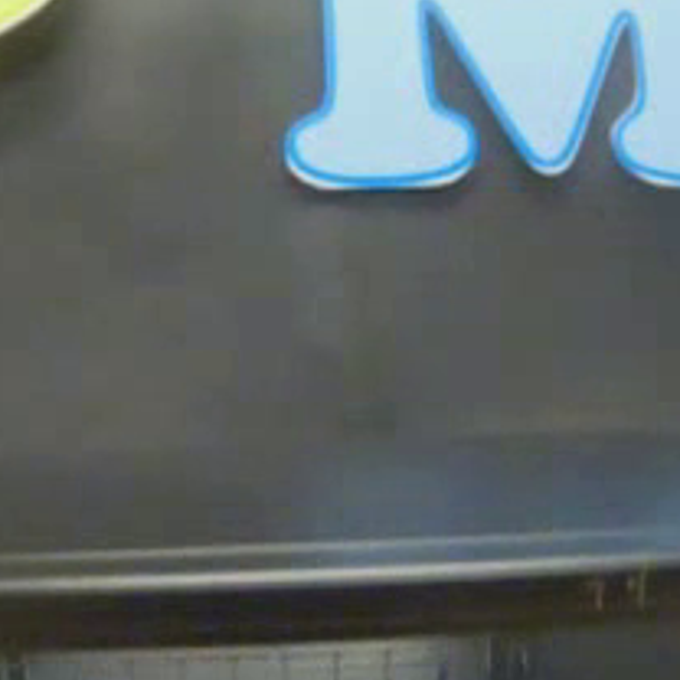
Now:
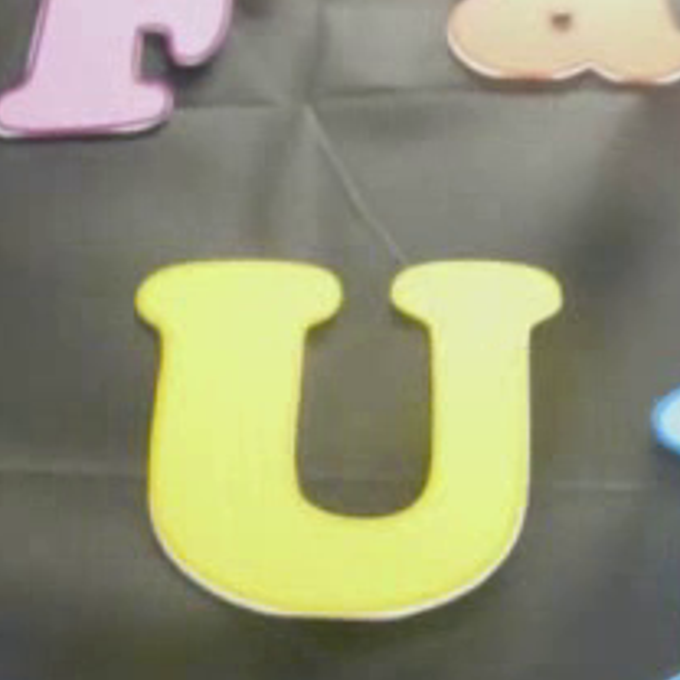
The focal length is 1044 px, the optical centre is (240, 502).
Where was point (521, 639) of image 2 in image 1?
[108, 87]
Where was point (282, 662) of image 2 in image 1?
out of view
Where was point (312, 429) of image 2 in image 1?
out of view
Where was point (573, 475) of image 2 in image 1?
out of view
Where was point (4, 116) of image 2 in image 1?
out of view
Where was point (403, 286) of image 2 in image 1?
out of view
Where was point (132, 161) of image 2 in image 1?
out of view
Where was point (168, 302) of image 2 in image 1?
out of view
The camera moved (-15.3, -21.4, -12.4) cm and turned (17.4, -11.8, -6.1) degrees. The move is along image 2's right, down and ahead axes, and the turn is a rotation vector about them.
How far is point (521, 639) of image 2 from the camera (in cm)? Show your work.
Match in image 1: (108, 87)
Lens distortion: too large to triangulate
Depth by eye: about 76.5 cm
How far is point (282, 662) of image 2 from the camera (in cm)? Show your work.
Match in image 1: out of view, so can't triangulate
Depth by eye: about 77.8 cm
